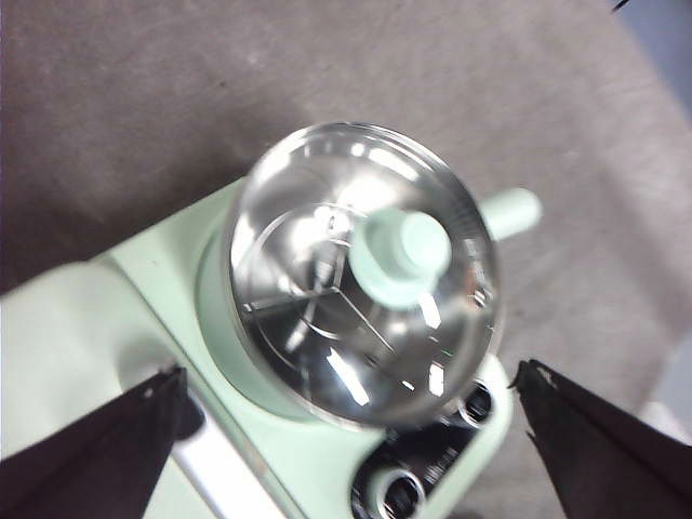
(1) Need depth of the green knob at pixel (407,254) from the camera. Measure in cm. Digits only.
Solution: 21.1
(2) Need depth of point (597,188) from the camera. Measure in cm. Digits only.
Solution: 57.7
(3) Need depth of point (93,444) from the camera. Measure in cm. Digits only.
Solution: 8.6
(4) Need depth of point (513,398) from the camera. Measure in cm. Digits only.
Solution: 44.9
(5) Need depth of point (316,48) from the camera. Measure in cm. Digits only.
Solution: 45.0
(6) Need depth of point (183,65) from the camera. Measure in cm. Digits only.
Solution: 38.8
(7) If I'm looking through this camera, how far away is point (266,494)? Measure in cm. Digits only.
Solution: 22.0
